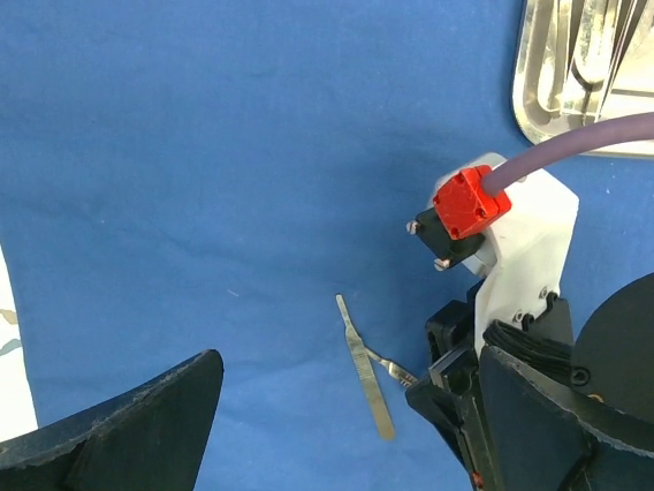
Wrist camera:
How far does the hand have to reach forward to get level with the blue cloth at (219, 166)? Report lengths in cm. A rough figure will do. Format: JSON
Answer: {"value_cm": 13}
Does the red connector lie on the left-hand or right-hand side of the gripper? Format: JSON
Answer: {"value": "right"}
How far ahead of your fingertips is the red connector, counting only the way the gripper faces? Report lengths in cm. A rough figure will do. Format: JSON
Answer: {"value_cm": 4}
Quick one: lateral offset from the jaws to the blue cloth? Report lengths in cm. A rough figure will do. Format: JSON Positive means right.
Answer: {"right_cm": -7}
